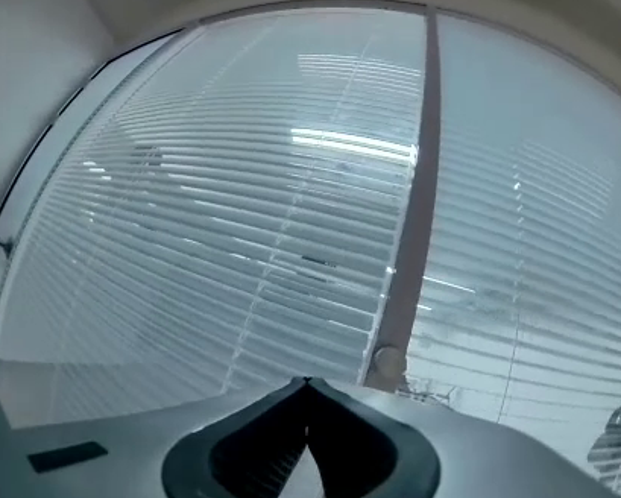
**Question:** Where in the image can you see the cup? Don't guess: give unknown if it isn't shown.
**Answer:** unknown

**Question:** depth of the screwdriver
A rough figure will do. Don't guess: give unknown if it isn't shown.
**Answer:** unknown

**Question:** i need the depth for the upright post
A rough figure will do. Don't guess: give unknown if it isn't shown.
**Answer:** Its depth is about 26 cm.

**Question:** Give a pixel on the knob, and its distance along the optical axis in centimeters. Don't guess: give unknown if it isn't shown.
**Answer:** (386, 366), 20 cm

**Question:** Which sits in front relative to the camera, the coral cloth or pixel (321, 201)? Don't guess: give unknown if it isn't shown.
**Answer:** unknown

